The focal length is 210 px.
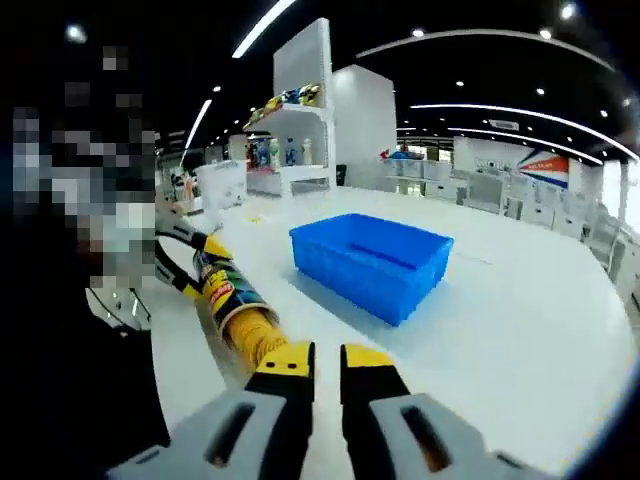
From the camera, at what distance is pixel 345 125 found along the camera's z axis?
2.74m

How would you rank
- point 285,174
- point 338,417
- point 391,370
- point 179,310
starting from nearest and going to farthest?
point 391,370
point 338,417
point 179,310
point 285,174

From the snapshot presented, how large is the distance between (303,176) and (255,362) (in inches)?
44.40

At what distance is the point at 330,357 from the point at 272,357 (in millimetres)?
137

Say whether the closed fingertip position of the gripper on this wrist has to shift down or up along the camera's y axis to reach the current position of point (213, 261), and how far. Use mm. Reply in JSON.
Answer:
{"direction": "up", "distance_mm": 28}

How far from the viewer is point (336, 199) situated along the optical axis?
1010mm

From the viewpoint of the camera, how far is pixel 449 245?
280 mm

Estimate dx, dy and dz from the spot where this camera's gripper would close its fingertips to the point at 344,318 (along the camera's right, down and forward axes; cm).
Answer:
(0.6, 4.2, 12.9)

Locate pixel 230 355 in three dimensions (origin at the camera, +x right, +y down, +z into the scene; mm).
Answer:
(-112, 127, 192)

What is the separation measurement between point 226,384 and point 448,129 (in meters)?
7.10

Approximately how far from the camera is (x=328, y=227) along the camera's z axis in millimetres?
408

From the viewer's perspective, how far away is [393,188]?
9.004 ft

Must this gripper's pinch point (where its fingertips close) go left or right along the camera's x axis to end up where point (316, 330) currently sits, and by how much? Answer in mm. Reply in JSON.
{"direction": "left", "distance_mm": 29}

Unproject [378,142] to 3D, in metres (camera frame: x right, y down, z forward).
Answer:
(0.749, -1.571, 3.025)

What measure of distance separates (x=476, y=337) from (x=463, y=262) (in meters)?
0.22

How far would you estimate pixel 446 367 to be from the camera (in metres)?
0.17

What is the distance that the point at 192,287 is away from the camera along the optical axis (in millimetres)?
257

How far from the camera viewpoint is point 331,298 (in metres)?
0.30

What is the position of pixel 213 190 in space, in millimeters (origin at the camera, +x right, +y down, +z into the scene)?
(-638, -280, 999)

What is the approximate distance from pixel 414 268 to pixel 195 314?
1.217 ft

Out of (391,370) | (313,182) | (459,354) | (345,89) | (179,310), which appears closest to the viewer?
(391,370)

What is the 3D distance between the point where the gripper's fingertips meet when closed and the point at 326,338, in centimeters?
11.3

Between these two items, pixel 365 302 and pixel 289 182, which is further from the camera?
pixel 289 182

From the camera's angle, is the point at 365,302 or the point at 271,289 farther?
the point at 271,289

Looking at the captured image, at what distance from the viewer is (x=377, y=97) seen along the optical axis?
9.189 ft

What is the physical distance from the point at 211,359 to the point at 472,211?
103.0 cm
